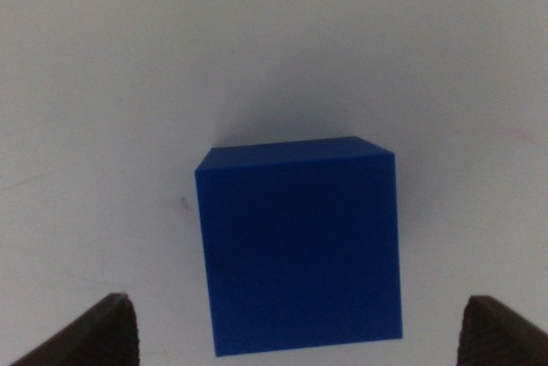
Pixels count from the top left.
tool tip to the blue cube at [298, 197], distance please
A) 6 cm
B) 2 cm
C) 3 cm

C

